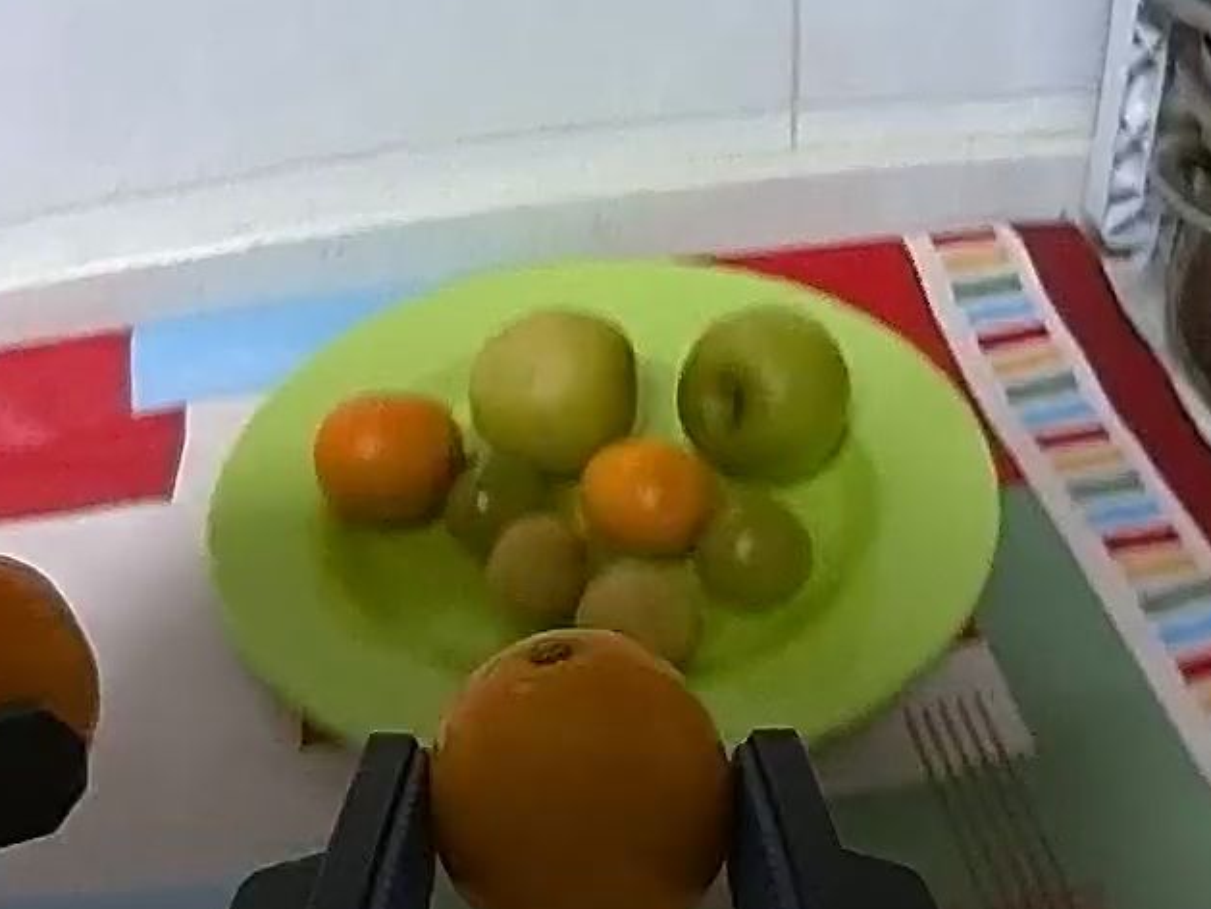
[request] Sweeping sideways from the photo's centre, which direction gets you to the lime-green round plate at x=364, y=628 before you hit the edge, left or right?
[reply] left
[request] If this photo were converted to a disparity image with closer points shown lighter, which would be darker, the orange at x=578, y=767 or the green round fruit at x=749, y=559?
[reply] the green round fruit
